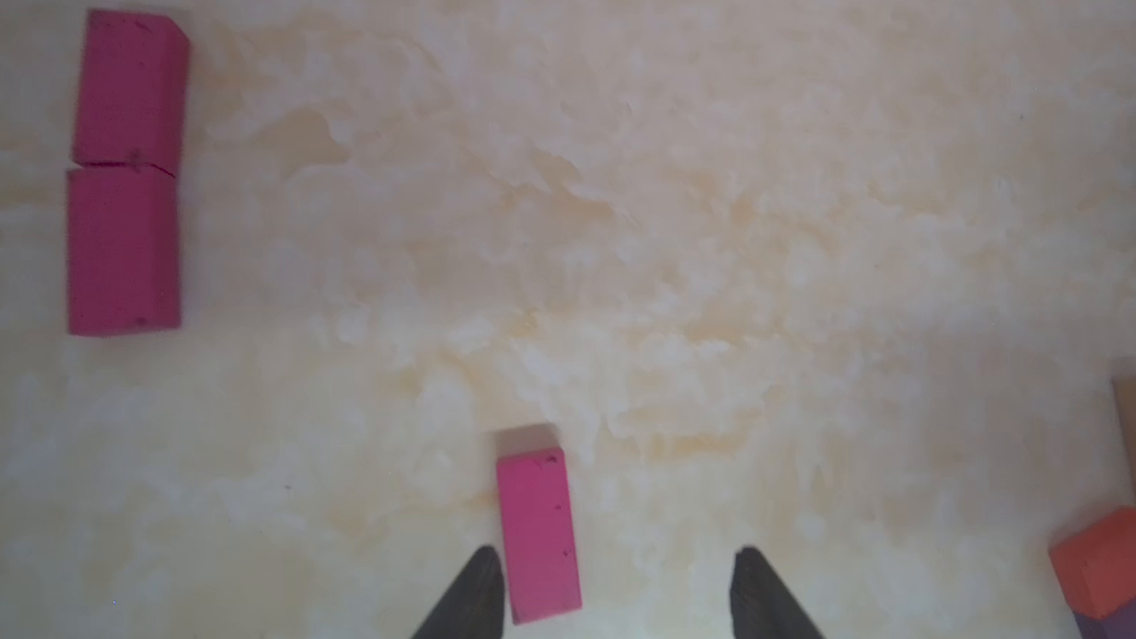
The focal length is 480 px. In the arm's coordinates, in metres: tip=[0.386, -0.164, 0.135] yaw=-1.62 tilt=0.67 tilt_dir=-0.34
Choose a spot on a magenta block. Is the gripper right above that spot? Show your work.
Magenta block: pixel (532, 478)
Where the gripper would land: (559, 472)
Error right in the picture ≈ -0.010 m
Error up in the picture ≈ -0.002 m
Picture right, in the arm's axes = (cos(yaw), sin(yaw)) = (cos(-1.62), sin(-1.62)) = (-0.049, -0.999)
Picture up, in the arm's axes = (-sin(yaw), cos(yaw)) = (0.999, -0.049)
Move = error right × picture right + error up × picture up = -0.010 × (-0.049, -0.999) + (-0.002) × (0.999, -0.049) = (-0.002, 0.010) m
Target = tip + move = (0.386, -0.164) + (-0.002, 0.010) = (0.384, -0.154) m
Length of the move = √((-0.002)² + 0.010²) = 0.010 m
Lined up (within 0.02 m)? 0.010 < 0.02, so yes
